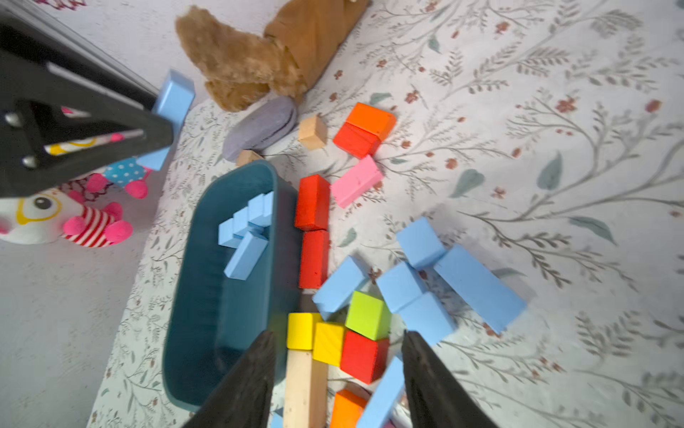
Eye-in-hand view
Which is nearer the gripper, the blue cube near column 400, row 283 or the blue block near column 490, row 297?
The blue cube.
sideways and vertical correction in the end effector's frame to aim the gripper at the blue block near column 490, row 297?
0.111 m right, 0.046 m down.
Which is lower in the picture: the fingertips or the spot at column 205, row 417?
The spot at column 205, row 417.
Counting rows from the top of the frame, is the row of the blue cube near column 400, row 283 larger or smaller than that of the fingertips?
Smaller.
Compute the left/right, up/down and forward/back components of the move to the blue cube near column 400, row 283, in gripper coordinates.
0.050 m right, 0.053 m down, 0.092 m forward.
